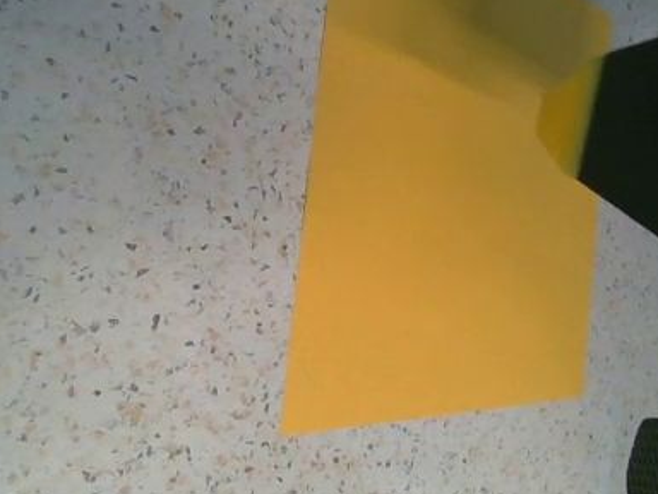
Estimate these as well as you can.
viewer distance to the point at column 300, row 184 = 21.1 cm.
farther-by the point at column 413, row 107 vs the point at column 57, row 110 = 8.8 cm.
camera-nearest of the point at column 473, row 218 and the point at column 74, row 258 = The point at column 74, row 258.
